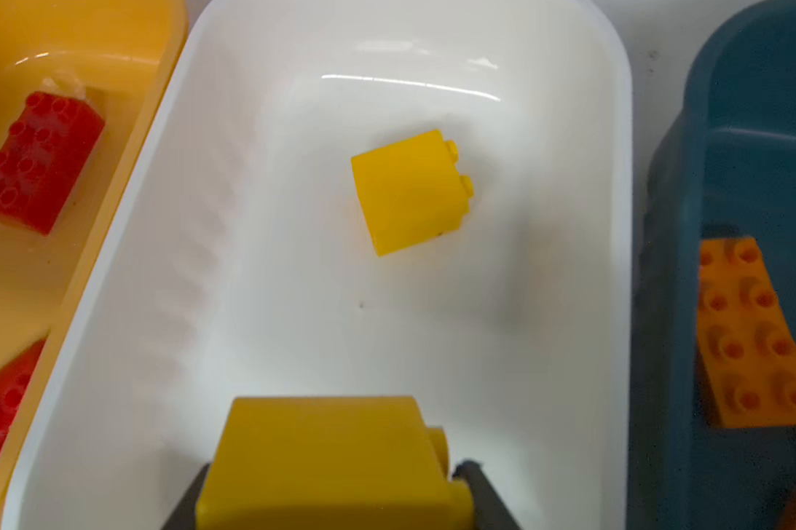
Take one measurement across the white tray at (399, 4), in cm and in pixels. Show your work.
Actual size: about 16.5 cm
Opposite edges: (82, 300), (628, 315)
Size in pixels = sqrt((628 - 82)^2 + (315 - 300)^2) = 546 px
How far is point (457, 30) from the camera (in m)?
0.216
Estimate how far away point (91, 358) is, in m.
0.158
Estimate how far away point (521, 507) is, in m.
0.171
